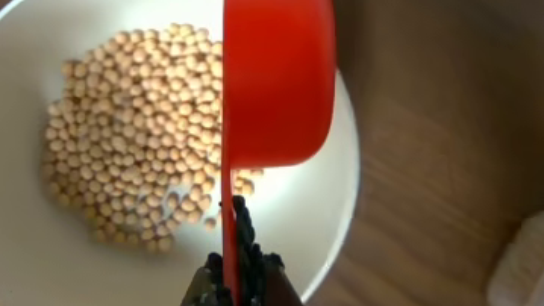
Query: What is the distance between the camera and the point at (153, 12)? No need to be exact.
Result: Around 23 centimeters
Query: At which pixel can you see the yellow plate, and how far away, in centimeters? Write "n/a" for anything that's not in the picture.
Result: n/a
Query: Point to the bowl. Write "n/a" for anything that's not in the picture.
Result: (5, 218)
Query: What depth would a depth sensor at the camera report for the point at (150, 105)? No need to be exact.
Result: Around 24 centimeters
